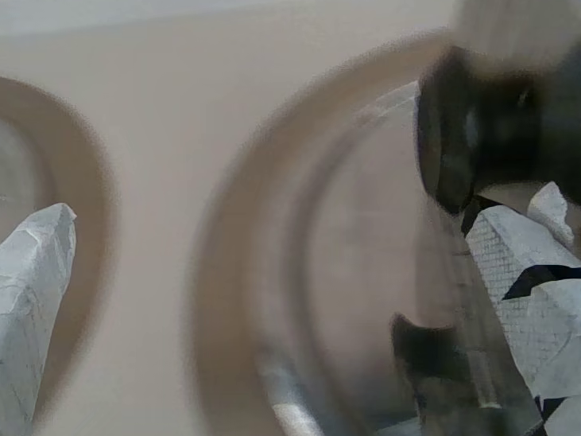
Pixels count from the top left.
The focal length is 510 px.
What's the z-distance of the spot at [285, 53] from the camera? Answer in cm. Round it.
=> 30
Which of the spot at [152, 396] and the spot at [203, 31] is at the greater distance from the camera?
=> spot at [203, 31]
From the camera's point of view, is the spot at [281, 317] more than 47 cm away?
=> no
